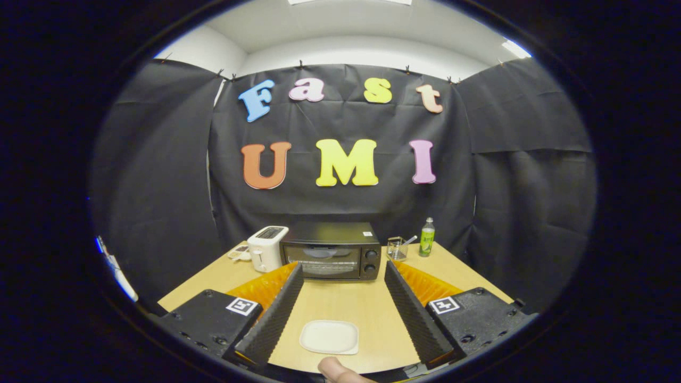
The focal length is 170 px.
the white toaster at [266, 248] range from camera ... 52.5 cm
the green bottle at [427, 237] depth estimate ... 67.4 cm
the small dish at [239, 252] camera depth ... 65.1 cm
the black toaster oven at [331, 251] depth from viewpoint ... 50.9 cm
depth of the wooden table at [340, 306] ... 39.0 cm
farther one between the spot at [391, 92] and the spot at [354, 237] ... the spot at [391, 92]
